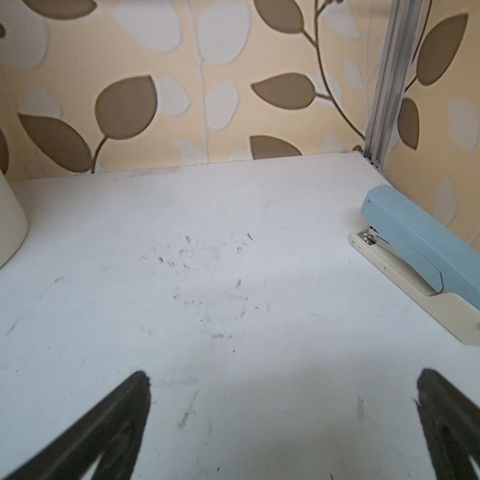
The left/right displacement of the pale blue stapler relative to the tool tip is 4.9 inches to the right.
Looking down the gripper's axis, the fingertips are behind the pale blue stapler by 5.5 inches.
